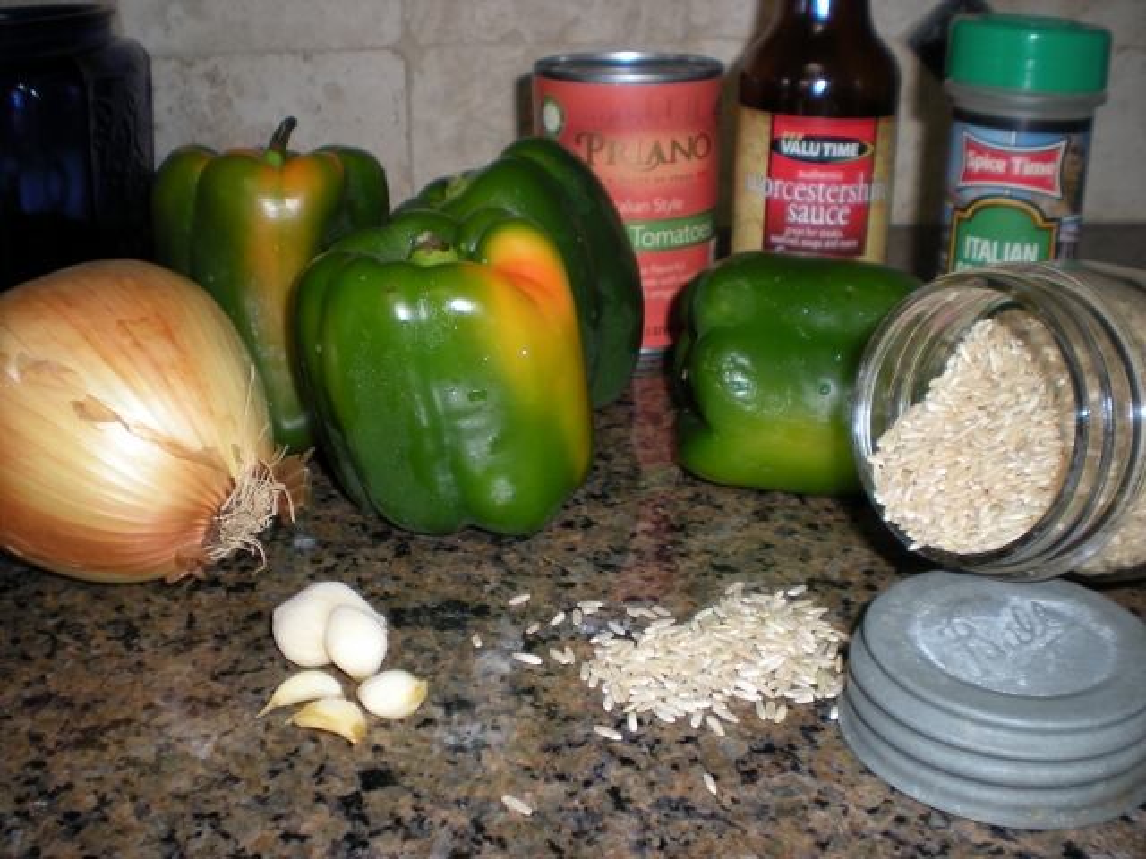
(1) Determine the distance from the peeled garlic clove near (312, 621) to the large green bell pepper near (264, 240). In m, please.
Solution: approx 0.147 metres
(2) Before I do anything, I need to know how wide the large green bell pepper near (264, 240) is. In m, please.
Solution: I'd estimate 0.080 metres.
(3) I'm curious how wide the peeled garlic clove near (312, 621) is. In m, please.
Solution: 0.022 metres, roughly.
(4) Report the longest visible dimension of the canned tomato can. In m, please.
Solution: Looks like 0.113 metres.
(5) Tell me the distance between the canned tomato can near (645, 158) and the green spice jar lid near (1028, 52). In m, please.
Solution: That's roughly 0.146 metres.
(6) how long is the thing, the green spice jar lid near (1028, 52)
In m, please.
Solution: Approximately 0.057 metres.
